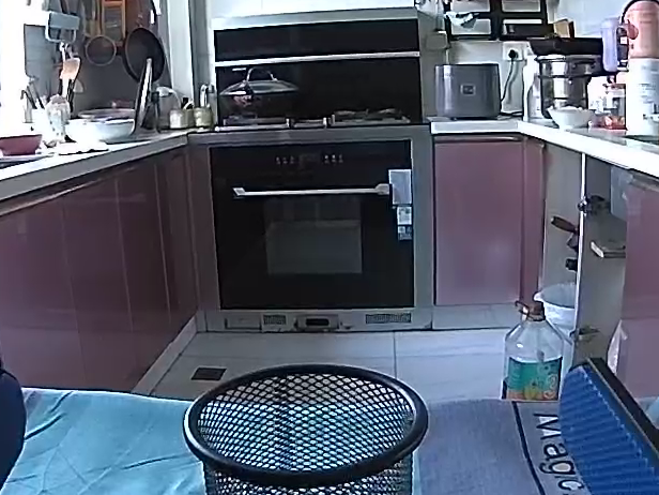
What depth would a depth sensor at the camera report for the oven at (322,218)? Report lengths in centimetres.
249 cm
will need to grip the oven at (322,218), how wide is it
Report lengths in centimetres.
84 cm
